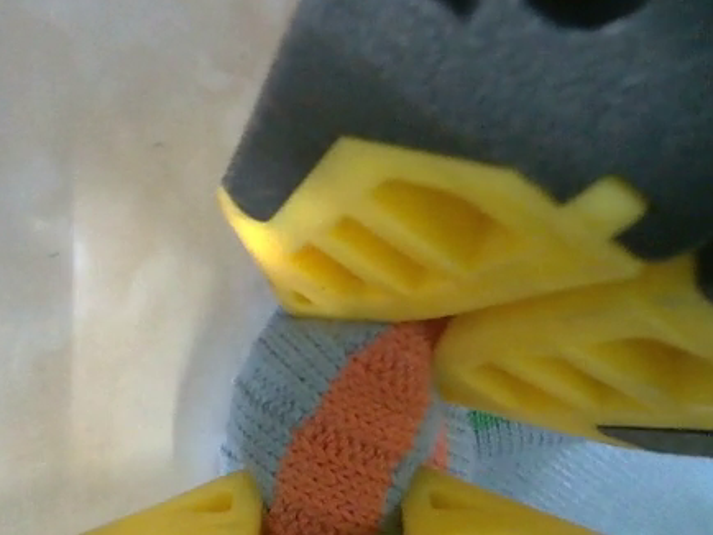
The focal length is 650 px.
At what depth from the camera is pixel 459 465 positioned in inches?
4.40

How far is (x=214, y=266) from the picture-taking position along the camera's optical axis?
0.101 metres

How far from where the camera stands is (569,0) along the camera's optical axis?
0.107 feet

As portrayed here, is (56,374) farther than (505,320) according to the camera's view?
Yes

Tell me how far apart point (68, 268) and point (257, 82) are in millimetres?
42

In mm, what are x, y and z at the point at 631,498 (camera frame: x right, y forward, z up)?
(64, 155, -54)

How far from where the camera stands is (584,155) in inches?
1.39

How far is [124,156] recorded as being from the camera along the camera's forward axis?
9.2cm

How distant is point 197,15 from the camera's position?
0.098 metres

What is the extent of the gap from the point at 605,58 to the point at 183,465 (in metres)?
0.087

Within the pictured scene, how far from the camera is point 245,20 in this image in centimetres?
10.3

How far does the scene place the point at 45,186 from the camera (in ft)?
0.280

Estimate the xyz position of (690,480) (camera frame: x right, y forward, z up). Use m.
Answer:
(0.085, 0.168, -0.054)

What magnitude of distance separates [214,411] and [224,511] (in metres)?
0.026

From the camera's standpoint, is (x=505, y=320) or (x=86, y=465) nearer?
(x=505, y=320)

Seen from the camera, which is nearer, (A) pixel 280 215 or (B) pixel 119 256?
(A) pixel 280 215

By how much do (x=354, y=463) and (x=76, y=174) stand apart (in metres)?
0.054

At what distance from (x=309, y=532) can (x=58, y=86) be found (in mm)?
67

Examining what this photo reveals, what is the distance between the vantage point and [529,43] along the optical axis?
0.109ft

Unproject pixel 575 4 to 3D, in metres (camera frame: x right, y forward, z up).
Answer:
(0.011, 0.033, 0.013)
